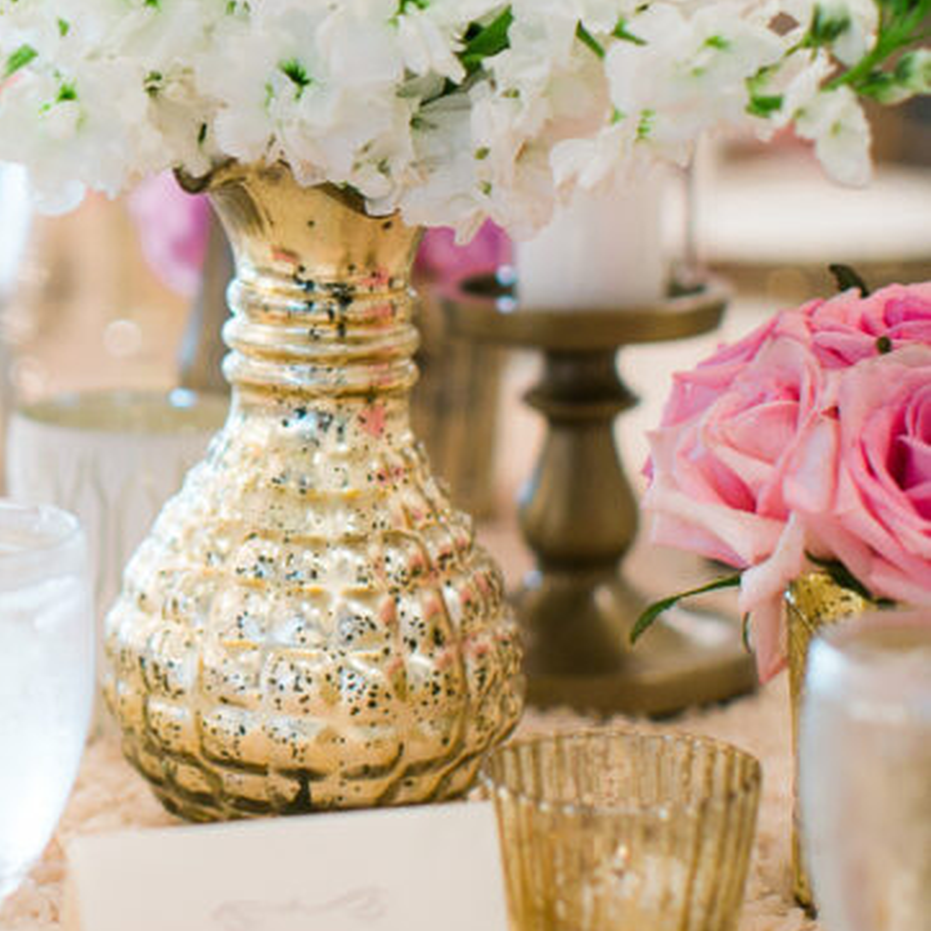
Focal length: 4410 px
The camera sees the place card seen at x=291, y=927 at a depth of 1.2 metres.
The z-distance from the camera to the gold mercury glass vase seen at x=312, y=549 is 1.3 metres.
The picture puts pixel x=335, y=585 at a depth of 1.3 metres.
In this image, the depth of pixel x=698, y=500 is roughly 1.3 metres.
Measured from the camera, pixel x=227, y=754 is 1.3 metres away.
